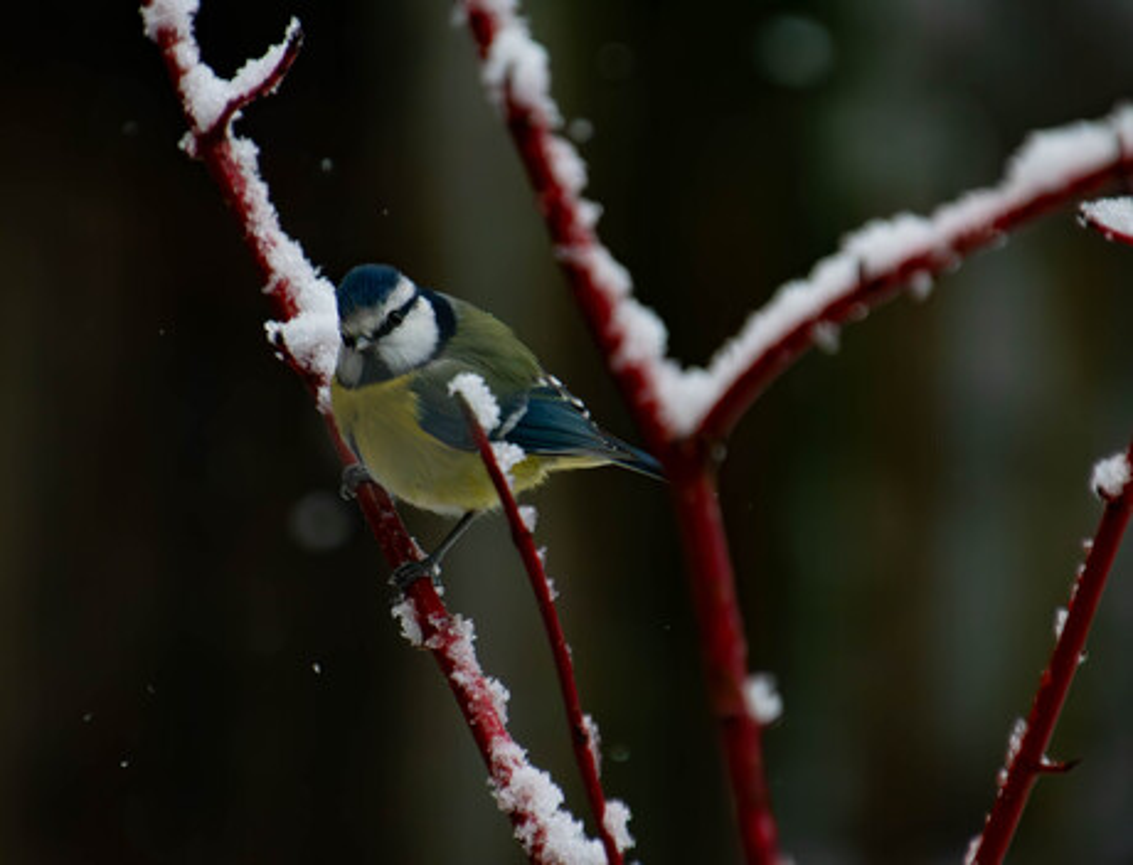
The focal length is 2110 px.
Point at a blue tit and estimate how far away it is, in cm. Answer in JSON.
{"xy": [432, 417], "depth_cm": 62.6}
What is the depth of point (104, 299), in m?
0.83
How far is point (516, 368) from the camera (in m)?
0.65
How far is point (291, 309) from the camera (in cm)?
44.3
